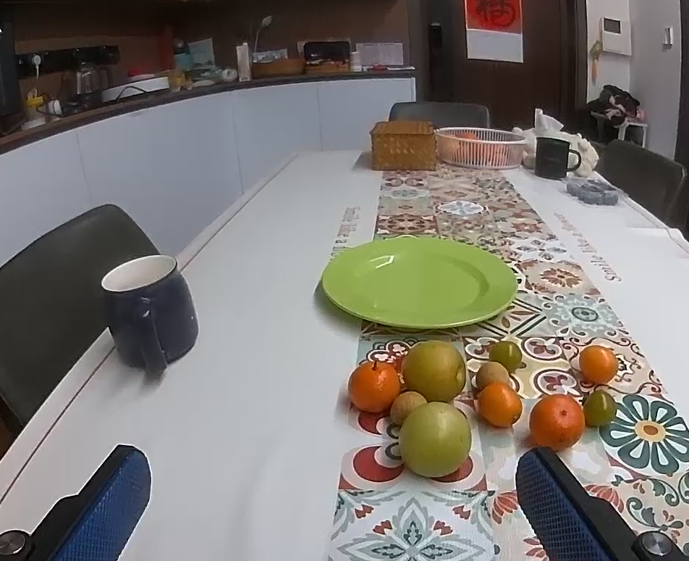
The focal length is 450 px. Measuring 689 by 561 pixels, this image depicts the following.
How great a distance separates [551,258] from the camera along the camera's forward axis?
583mm

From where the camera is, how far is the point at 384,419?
33.1cm

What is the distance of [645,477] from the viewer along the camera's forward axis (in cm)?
24.7

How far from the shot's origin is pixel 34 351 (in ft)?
1.315

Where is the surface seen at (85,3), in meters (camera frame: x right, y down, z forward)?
(-1.052, -1.187, 1.354)

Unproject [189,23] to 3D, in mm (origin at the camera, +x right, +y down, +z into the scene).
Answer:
(-865, -1492, 2138)

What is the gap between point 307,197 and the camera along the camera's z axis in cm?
89.9

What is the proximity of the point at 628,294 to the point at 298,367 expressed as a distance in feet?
1.370

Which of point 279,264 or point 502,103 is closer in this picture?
point 279,264

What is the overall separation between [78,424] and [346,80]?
78.46 inches

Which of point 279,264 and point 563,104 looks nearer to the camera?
point 279,264

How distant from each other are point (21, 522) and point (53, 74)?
1677 millimetres

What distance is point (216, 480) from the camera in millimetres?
281

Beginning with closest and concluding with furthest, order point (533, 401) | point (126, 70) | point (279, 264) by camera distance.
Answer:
point (533, 401), point (279, 264), point (126, 70)

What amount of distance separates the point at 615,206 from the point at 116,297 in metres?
0.930

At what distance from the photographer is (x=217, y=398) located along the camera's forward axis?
362 millimetres

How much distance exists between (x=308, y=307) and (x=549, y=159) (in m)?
0.807

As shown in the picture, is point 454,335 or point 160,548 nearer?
point 160,548

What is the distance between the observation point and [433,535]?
0.770 ft

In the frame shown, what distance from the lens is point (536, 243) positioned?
2.068 ft

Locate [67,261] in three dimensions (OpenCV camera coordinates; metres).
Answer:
(-0.366, -0.033, 0.510)

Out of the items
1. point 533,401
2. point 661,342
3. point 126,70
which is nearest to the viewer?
point 533,401

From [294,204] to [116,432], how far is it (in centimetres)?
60.9
